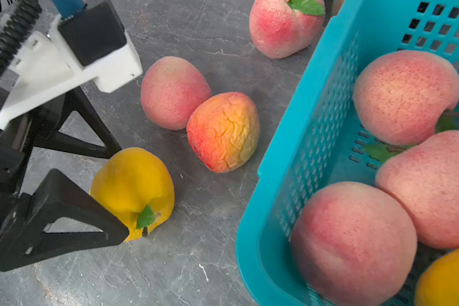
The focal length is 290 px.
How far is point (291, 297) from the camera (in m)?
0.149
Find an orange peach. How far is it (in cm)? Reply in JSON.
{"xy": [223, 124], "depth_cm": 25.1}
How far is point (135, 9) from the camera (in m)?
0.455
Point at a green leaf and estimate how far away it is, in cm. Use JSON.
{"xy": [300, 2], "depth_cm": 29.4}
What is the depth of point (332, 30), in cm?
22.1
